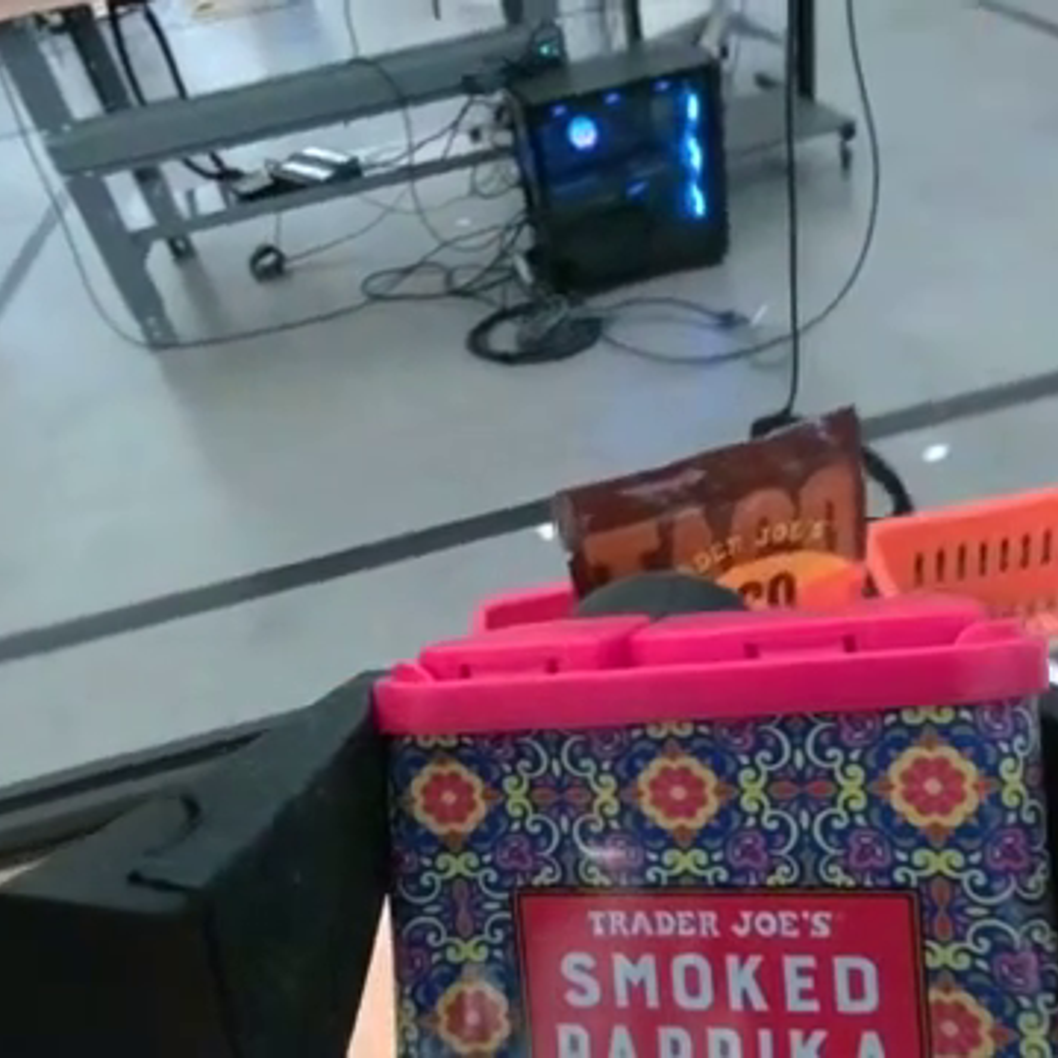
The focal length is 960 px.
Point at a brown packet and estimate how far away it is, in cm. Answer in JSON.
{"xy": [718, 527], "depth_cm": 23.1}
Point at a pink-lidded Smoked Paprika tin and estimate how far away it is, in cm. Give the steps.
Location: (712, 833)
Edge pixels: (389, 815), (1044, 815)
Size in pixels = 1044 − 389 = 655 px
True size ≈ 5.9 cm
Distance from the camera = focal length × true size ÷ size in pixels = 960 × 5.9 ÷ 655 = 8.6 cm
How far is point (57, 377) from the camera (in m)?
2.330
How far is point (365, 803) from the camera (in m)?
0.086
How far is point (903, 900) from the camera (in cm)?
8.0
